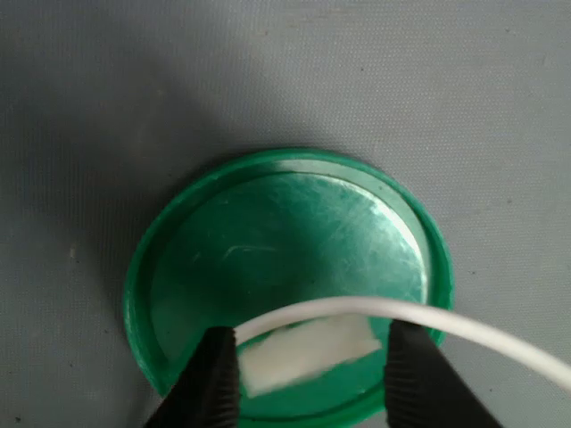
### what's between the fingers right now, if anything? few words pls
A small white block-like piece

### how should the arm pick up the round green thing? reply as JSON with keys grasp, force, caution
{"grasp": "pinch the raised rim", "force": "light", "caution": "clear the white strip crossing over it first"}

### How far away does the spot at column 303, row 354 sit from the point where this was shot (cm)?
15.0 cm.

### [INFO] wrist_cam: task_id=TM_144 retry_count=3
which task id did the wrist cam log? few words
TM_144

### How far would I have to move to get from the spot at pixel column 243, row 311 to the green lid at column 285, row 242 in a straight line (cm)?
2.4 cm.

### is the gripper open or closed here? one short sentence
The gripper is at least partly open, with a clear gap between its fingertips.

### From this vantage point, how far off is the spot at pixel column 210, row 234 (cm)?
14.1 cm.

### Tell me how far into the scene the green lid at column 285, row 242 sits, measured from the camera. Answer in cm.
14.3 cm.

